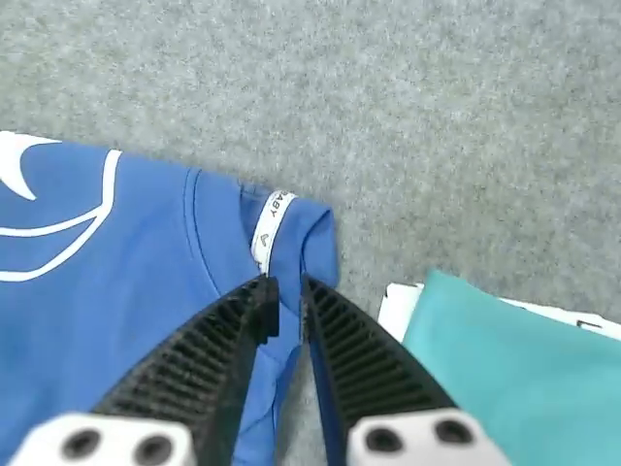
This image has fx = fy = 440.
How far from the surface at (119, 18) is the surface at (464, 124)? No need to be exact. -> 0.17 m.
Give me the range from the camera to the surface at (273, 86). No need to be exact. -> 0.21 m.
Length of the straight line joining the surface at (408, 167) and the surface at (273, 86)? No need to be exact. -> 0.08 m.
